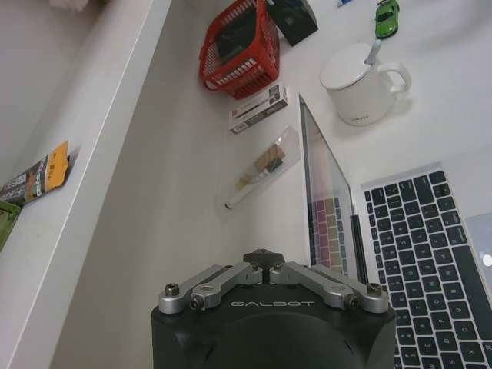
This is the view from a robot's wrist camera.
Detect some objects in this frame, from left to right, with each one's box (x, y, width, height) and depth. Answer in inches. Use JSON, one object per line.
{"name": "green package", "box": [0, 201, 21, 50], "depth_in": 9.5}
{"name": "orange black snack package", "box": [0, 141, 68, 65], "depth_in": 8.2}
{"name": "red plastic basket", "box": [199, 0, 81, 100], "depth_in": 25.9}
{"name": "black item", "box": [215, 7, 42, 58], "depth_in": 30.0}
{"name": "small white box", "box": [229, 82, 59, 52], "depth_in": 25.5}
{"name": "black item", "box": [267, 0, 51, 46], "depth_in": 26.4}
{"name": "silver laptop", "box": [301, 98, 191, 271], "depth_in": 14.1}
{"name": "white mug", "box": [321, 44, 90, 82], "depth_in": 17.1}
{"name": "black item", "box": [374, 205, 14, 13], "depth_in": 15.9}
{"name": "green toy car", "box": [376, 0, 24, 39], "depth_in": 21.3}
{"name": "black item", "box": [390, 208, 15, 14], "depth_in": 15.3}
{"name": "black item", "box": [398, 180, 19, 22], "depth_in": 15.5}
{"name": "black item", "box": [404, 201, 16, 15], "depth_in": 15.0}
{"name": "black item", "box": [407, 214, 17, 15], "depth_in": 14.6}
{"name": "black item", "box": [414, 175, 20, 30], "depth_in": 15.2}
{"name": "black item", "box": [414, 244, 18, 15], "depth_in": 13.8}
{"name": "black item", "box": [421, 204, 18, 15], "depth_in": 14.4}
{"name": "black item", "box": [429, 171, 17, 13], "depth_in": 14.9}
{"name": "black item", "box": [453, 246, 39, 94], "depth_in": 11.9}

